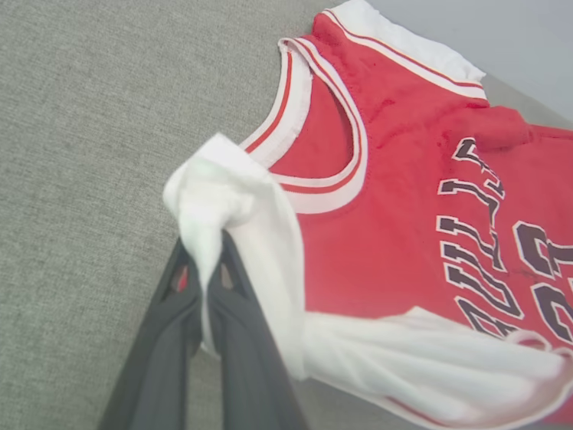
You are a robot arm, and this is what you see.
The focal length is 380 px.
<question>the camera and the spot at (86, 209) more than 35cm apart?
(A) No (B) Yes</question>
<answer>(A)</answer>
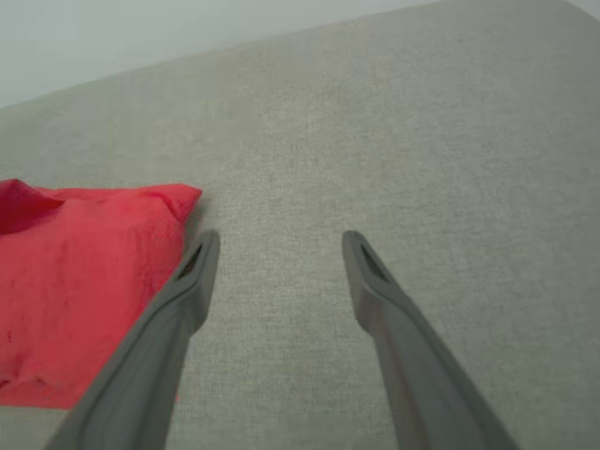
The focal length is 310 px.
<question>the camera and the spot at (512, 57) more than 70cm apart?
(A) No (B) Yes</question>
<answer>(A)</answer>
